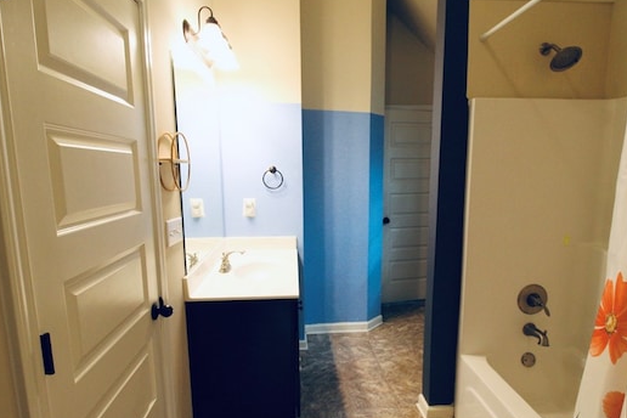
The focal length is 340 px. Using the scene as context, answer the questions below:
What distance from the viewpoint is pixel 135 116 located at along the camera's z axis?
1.15 meters

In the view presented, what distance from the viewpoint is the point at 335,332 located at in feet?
9.89

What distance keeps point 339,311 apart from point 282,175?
135 centimetres

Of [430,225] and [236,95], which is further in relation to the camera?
[236,95]

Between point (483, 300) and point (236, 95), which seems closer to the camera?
point (483, 300)

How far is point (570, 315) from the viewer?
1.84 m

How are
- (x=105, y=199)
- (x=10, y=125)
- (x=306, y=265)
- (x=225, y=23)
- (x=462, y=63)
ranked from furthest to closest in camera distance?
(x=306, y=265)
(x=225, y=23)
(x=462, y=63)
(x=105, y=199)
(x=10, y=125)

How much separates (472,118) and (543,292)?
1.02m

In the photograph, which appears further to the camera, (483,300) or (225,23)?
(225,23)

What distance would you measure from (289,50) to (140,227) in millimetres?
1871

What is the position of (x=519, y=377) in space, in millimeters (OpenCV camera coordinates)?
(1143, 935, 1816)

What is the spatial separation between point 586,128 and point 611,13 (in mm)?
610

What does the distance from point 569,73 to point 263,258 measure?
6.81 ft

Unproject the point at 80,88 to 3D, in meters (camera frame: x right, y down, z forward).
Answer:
(-0.56, -0.29, 0.85)

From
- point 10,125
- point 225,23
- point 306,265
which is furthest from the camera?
point 306,265

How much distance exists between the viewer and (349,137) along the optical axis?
287 cm

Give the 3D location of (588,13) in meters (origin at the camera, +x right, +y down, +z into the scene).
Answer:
(1.43, -1.01, 1.79)

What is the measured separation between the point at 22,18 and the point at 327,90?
91.7 inches

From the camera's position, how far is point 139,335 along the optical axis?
1.15 metres

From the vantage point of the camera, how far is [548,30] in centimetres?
176

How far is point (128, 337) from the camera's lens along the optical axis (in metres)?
1.07

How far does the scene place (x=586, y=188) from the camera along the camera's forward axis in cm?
179

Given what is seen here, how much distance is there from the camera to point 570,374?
6.03 ft
